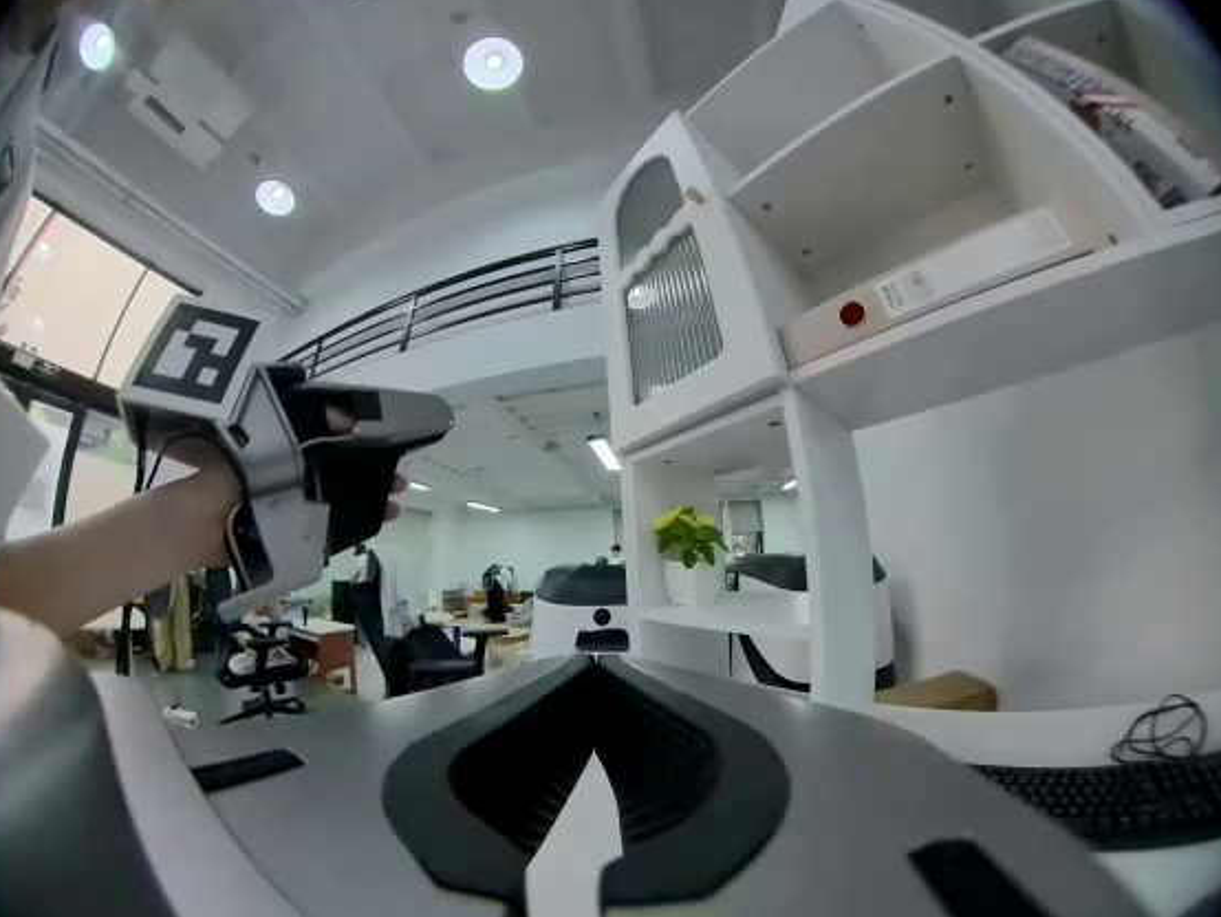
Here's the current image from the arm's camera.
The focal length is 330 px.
[request] teleop here, will the yellow-flowered plant @ (686, 532) fit between the pads at 200 millimetres open?
[reply] yes
[request] Where along the depth axis is the door @ (675, 307), counting from the camera?
[reply] From the viewpoint of this photo, the door @ (675, 307) is 442 millimetres away.
